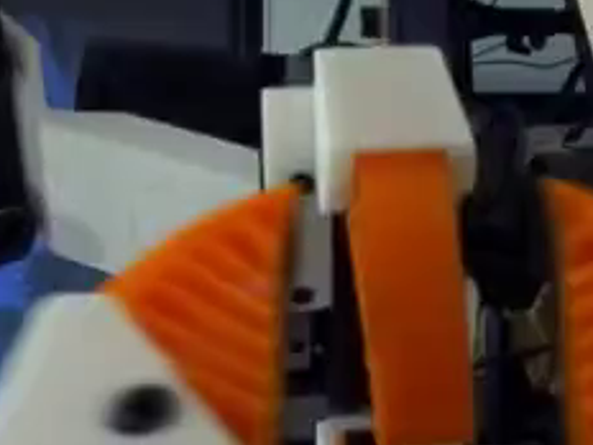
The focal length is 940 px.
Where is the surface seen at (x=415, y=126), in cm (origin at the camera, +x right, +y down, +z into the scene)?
(2.7, -2.2, 21.1)

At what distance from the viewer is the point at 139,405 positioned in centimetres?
12.5

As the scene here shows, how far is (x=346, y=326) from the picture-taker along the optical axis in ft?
0.965

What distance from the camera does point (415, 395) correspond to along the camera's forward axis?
18.8 cm

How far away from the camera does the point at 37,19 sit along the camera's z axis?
290.7 centimetres

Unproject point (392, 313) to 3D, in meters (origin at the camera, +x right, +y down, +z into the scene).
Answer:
(0.020, 0.018, 0.189)

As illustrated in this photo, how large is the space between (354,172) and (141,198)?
0.418 ft

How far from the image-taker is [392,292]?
0.622 ft

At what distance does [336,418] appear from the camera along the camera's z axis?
313 millimetres

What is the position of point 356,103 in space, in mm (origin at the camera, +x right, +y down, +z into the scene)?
(14, -28, 222)

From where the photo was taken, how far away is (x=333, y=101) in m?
0.224

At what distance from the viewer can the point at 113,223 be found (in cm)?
32.7

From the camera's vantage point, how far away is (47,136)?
324 mm
